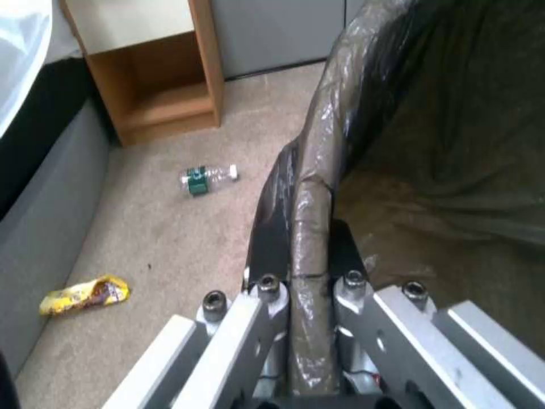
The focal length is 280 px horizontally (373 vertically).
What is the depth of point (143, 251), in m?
0.76
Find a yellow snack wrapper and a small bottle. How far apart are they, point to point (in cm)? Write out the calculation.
Yellow snack wrapper: at (84, 293), depth ~ 66.5 cm
Small bottle: at (206, 178), depth ~ 83.2 cm
Gap in the image plane ~ 33.4 cm
Depth gap = 83.2 - 66.5 = 16.7 cm
Total distance = sqrt(gap in the image plane**2 + depth gap**2) = sqrt(33.4**2 + 16.7**2) = 37.3 cm
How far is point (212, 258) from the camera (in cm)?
70.9
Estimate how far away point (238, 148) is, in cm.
97.5
